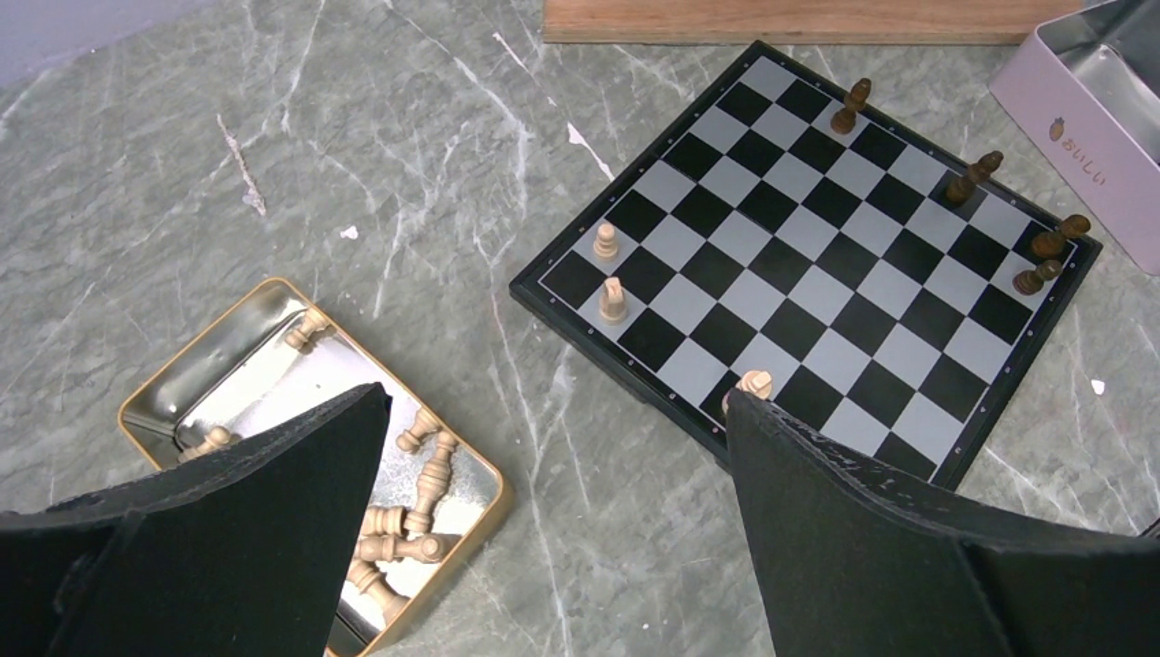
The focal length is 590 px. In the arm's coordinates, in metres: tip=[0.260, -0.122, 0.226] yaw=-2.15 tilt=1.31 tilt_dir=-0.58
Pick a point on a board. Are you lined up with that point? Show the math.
Board: at (803, 267)
Going straight down, the gripper lands at: (568, 512)
Offset right in the image ≈ 0.150 m
Offset up in the image ≈ 0.152 m
Image right, in the arm's axes = (cos(yaw), sin(yaw)) = (cos(-2.15), sin(-2.15)) = (-0.547, -0.837)
Image up, in the arm's axes = (-sin(yaw), cos(yaw)) = (0.837, -0.547)
Move = offset right · image right + offset up · image up = 0.150 · (-0.547, -0.837) + 0.152 · (0.837, -0.547) = (0.045, -0.209) m
Target = tip + move = (0.260, -0.122) + (0.045, -0.209) = (0.305, -0.331) m
Distance to move = √(0.045² + (-0.209)²) = 0.214 m
Lined up (within 0.02 m)? 0.214 ≥ 0.02, so no
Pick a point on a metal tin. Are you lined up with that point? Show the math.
Metal tin: at (240, 382)
Going straight down, the gripper lands at: (568, 512)
Offset right in the image ≈ -0.207 m
Offset up in the image ≈ 0.074 m
Image right, in the arm's axes = (cos(yaw), sin(yaw)) = (cos(-2.15), sin(-2.15)) = (-0.547, -0.837)
Image up, in the arm's axes = (-sin(yaw), cos(yaw)) = (0.837, -0.547)
Move = offset right · image right + offset up · image up = -0.207 · (-0.547, -0.837) + 0.074 · (0.837, -0.547) = (0.175, 0.133) m
Target = tip + move = (0.260, -0.122) + (0.175, 0.133) = (0.435, 0.011) m
Distance to move = √(0.175² + 0.133²) = 0.220 m
Lined up (within 0.02 m)? 0.220 ≥ 0.02, so no
